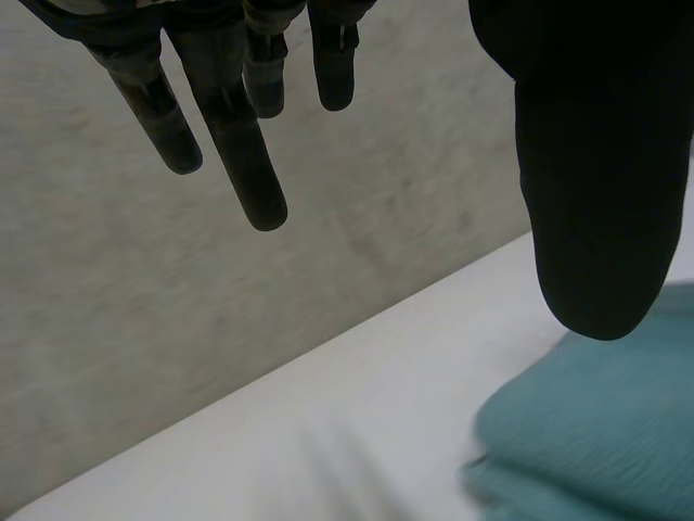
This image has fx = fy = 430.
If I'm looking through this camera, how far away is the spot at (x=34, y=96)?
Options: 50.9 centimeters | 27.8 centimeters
50.9 centimeters
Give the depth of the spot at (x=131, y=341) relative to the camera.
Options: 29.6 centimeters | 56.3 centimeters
56.3 centimeters
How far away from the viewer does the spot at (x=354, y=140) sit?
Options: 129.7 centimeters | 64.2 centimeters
64.2 centimeters
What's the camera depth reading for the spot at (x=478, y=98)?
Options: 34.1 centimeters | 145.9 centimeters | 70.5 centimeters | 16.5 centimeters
70.5 centimeters
